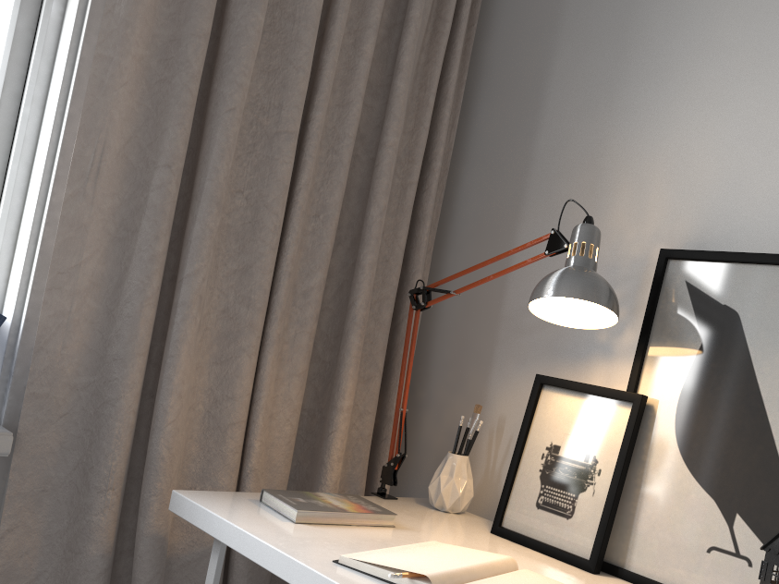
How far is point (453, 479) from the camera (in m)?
1.752
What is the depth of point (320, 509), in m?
1.506
